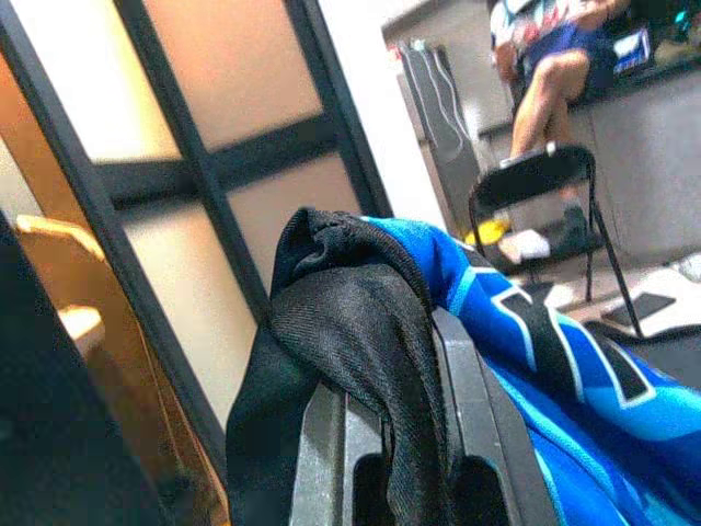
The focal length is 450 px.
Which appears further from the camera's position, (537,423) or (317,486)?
(537,423)

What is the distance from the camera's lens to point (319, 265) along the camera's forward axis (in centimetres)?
10.1

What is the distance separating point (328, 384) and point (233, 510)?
42 millimetres

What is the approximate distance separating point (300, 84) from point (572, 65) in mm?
984

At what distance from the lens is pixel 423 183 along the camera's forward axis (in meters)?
1.060

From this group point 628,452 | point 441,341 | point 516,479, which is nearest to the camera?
point 516,479

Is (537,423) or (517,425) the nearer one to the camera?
(517,425)

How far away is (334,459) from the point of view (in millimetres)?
67

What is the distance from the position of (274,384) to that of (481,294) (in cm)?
6.2

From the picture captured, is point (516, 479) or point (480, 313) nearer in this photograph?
point (516, 479)

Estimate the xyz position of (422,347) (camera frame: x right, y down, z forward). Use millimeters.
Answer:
(13, 16, 79)

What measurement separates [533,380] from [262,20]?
35.97 inches

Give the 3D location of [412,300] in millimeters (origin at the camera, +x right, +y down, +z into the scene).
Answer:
(12, 9, 88)

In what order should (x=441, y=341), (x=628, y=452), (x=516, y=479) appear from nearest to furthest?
(x=516, y=479) < (x=441, y=341) < (x=628, y=452)

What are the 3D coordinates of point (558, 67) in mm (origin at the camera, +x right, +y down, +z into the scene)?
(653, -595, 1394)

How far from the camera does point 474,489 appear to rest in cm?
6.5

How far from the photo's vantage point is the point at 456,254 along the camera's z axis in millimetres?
137

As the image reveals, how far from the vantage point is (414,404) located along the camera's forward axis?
0.072 m

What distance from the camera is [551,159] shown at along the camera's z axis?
128.8 cm

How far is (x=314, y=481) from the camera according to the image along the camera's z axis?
65 millimetres

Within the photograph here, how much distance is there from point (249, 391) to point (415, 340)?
0.037m

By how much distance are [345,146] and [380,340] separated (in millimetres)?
881

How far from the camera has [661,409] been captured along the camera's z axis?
0.110 m
